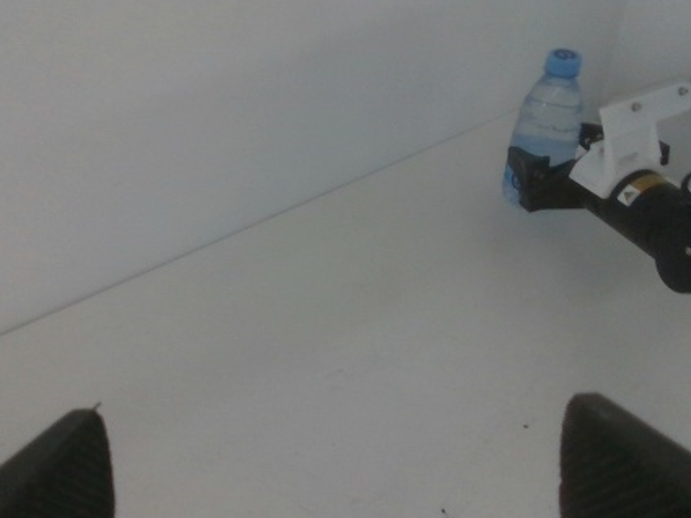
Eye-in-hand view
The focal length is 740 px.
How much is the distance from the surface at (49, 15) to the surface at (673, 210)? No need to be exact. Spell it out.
nineteen inches

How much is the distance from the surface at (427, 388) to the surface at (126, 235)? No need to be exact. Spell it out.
twelve inches

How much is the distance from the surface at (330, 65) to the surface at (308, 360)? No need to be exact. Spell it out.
eleven inches

